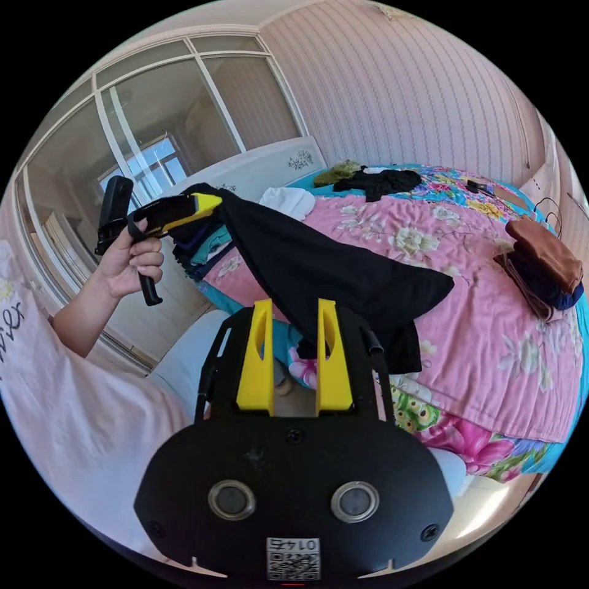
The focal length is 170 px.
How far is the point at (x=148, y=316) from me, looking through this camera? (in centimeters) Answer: Approximately 119.7 cm.
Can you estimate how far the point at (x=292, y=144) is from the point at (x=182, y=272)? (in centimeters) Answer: I get 183.2 cm.
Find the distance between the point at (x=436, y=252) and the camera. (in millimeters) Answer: Estimated at 427 mm.
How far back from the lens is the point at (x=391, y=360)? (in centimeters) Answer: Depth: 29.0 cm.
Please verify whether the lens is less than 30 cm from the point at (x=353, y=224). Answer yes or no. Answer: No.
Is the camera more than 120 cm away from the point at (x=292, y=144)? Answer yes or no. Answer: Yes.
